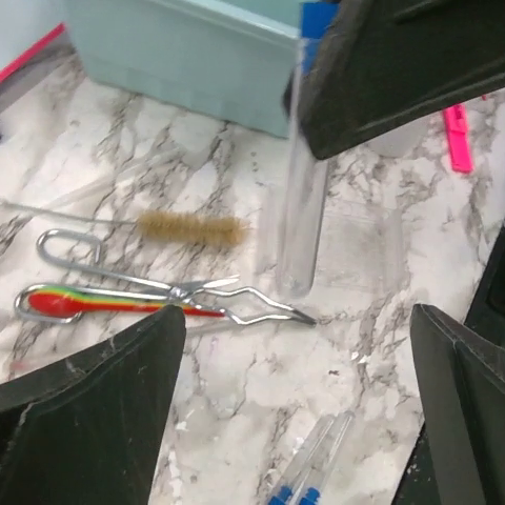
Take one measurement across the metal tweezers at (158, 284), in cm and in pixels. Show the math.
Real size ~ 20.7 cm
Edges: (37, 250), (284, 320)
Apparent size = sqrt((284 - 37)**2 + (320 - 250)**2) = 257 px
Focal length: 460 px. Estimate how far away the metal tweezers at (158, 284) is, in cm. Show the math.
Distance = focal length * real size / apparent size = 460 * 20.7 / 257 = 37.1 cm
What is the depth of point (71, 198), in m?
0.387
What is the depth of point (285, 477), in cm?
35.2
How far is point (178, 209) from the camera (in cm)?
41.5
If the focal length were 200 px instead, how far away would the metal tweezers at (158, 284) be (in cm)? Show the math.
Distance = focal length * real size / apparent size = 200 * 20.7 / 257 = 16.1 cm
